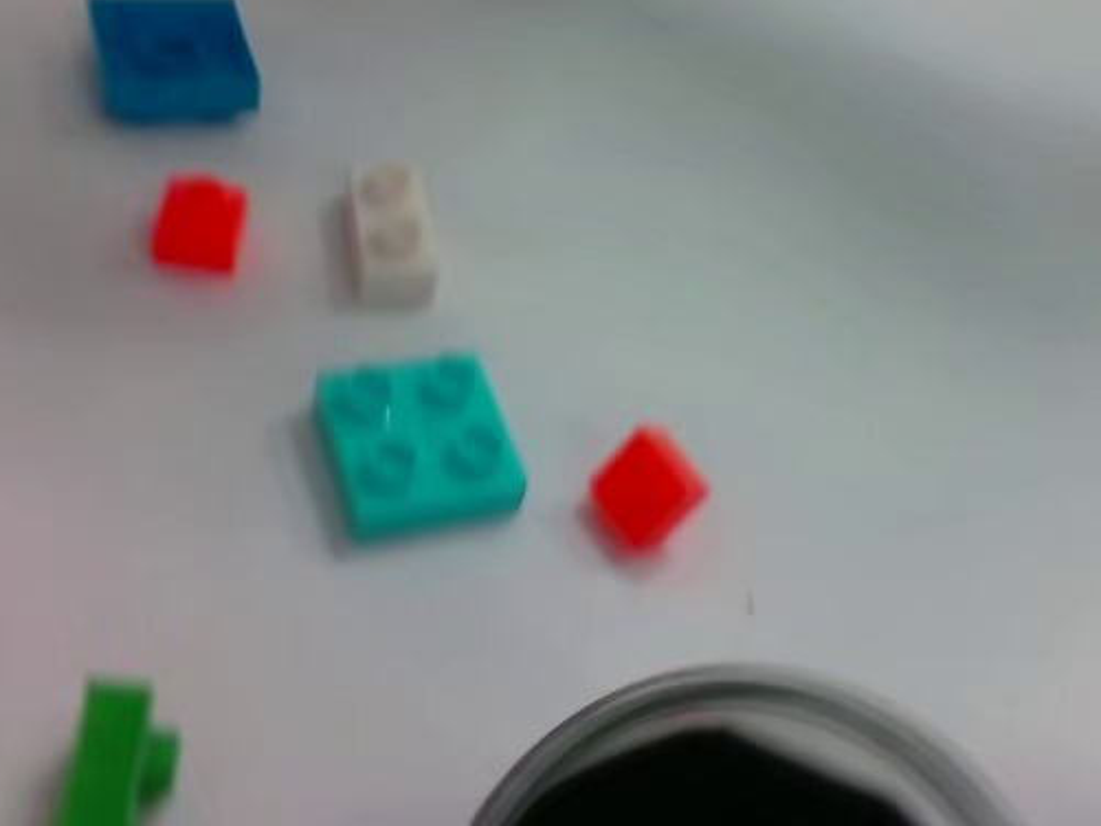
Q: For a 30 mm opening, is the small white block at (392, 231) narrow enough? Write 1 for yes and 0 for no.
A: 1
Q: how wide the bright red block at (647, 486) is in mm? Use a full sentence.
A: The breadth of the bright red block at (647, 486) is about 20 mm.
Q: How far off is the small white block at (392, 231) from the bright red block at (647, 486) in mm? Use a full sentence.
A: Between the bright red block at (647, 486) and the small white block at (392, 231), the distance is 76 mm.
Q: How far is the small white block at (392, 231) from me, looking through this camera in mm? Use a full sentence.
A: Looking through the camera, the small white block at (392, 231) is about 273 mm away.
